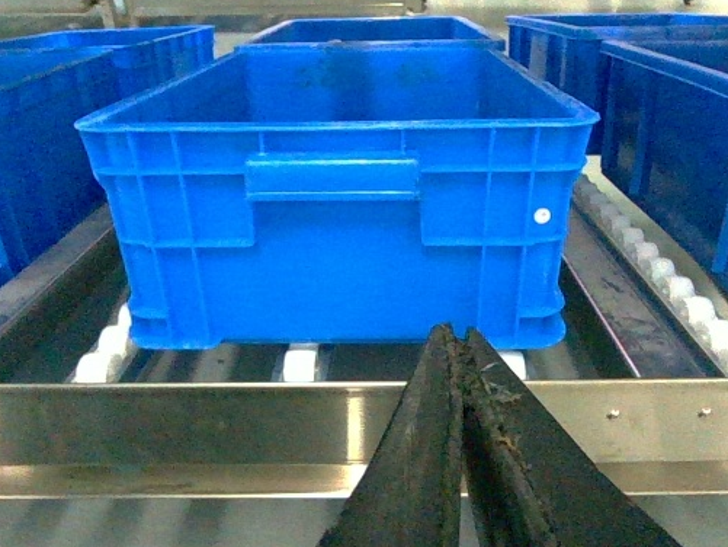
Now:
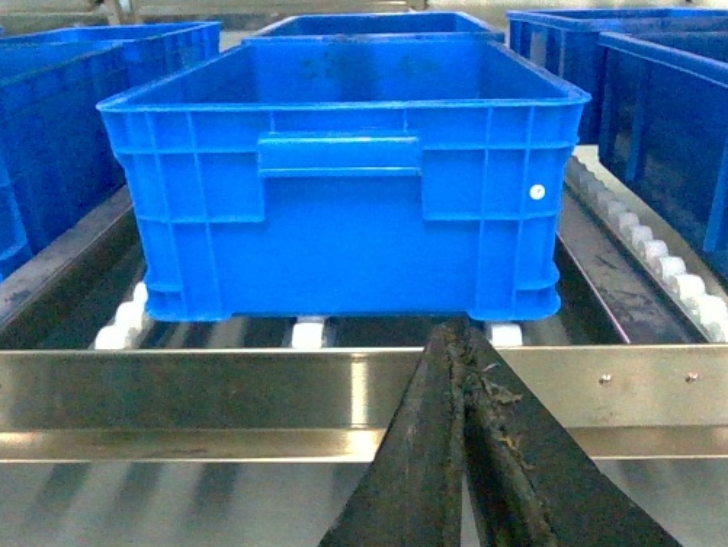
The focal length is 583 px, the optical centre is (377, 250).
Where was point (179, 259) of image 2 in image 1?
[164, 285]
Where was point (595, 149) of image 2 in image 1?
[597, 159]
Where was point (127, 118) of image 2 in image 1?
[107, 138]
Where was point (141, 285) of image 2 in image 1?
[126, 309]
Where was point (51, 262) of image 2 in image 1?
[31, 283]
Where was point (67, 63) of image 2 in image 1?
[51, 72]
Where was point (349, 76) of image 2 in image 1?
[345, 84]
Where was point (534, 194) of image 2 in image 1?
[538, 218]
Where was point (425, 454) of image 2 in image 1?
on the gripper
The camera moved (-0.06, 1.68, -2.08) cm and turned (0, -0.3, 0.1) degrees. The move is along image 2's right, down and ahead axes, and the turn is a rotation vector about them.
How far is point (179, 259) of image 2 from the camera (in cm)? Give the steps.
In image 1: (164, 285)
Lens distortion: small
Without the rotation = (164, 285) rotated by (0, 0.3, -0.1) degrees = (168, 285)
Parallax in y = 285 - 259 = 26 px
Pixels from centre = 285 - 250 = 35 px
Depth = (focal length · move down - pixels from centre · move ahead) / parallax = (583 · 1.68 - 35 · (-2.08)) / 26 = (979.44 - (-72.8)) / 26 = 1052.24 / 26 = 40.5 cm
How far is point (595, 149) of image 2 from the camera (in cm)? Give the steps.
In image 1: (597, 159)
Lens distortion: small
Without the rotation = (597, 159) rotated by (0, 0.3, -0.1) degrees = (600, 158)
Parallax in y = 158 - 149 = 9 px, too small to triangulate
Estimated depth ≈ 82.3 cm
